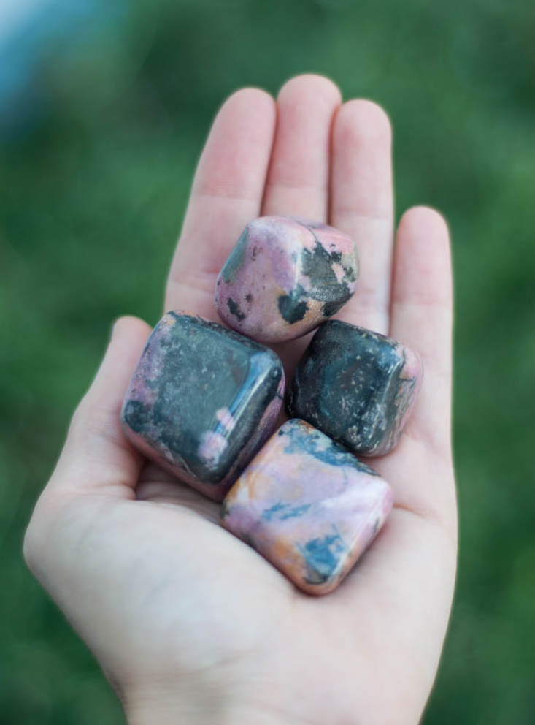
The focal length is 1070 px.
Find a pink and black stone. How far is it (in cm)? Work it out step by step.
Location: (203, 400)
Edges: (198, 317), (207, 495)
Apparent size = √((207 - 198)² + (495 - 317)²) = 178 px
Actual size ≈ 3.5 cm
Depth = focal length · actual size / apparent size = 1070 · 3.5 / 178 = 21.0 cm
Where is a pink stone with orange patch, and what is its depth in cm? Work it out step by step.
Location: (307, 507)
Edges: (260, 452), (354, 563)
Apparent size = √((354 - 260)² + (563 - 452)²) = 145 px
Actual size ≈ 2.7 cm
Depth = focal length · actual size / apparent size = 1070 · 2.7 / 145 = 19.9 cm
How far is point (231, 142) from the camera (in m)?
0.246
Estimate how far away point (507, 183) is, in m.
0.304
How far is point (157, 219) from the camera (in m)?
0.308
